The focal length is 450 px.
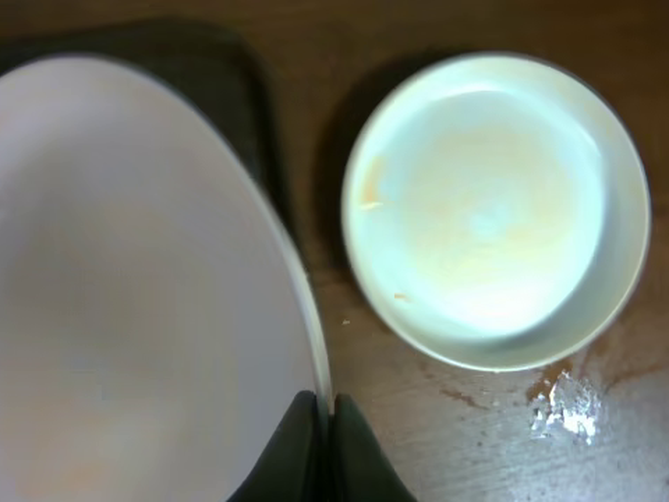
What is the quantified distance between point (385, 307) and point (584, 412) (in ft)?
0.505

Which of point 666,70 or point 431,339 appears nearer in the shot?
point 431,339

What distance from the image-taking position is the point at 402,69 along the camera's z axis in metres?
0.299

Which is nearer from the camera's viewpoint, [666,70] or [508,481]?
[508,481]

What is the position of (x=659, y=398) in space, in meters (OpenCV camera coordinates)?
(0.219, 0.099, 0.307)

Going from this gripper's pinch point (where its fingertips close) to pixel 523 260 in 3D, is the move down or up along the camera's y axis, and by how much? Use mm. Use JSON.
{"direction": "up", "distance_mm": 29}

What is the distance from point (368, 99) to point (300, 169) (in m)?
0.065

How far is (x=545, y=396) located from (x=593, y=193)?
0.458ft

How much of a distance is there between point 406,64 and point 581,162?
5.30 inches

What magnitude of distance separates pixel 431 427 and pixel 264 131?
0.695 feet

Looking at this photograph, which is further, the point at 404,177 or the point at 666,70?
the point at 666,70

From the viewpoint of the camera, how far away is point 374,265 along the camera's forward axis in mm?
278

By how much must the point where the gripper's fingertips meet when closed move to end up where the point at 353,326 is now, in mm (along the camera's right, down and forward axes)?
(14, 12, 186)

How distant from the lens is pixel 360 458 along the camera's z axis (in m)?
0.066

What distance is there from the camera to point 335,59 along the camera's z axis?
0.293 m

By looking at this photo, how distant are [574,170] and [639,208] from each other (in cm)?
4.8

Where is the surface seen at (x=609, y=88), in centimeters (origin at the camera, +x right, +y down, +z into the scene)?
(19.4, -11.5, 32.1)

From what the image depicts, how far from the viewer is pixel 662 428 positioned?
0.306 m

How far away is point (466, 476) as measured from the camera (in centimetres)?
28.4

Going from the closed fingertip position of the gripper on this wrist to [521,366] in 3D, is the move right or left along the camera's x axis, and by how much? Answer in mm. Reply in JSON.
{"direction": "right", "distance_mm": 117}

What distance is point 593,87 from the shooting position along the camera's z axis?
12.58 inches

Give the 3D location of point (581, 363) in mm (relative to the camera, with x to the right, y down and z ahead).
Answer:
(163, 74, 301)

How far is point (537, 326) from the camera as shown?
0.294 m

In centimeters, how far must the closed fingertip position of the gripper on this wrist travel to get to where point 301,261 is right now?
18.8

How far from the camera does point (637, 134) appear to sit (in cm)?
32.2
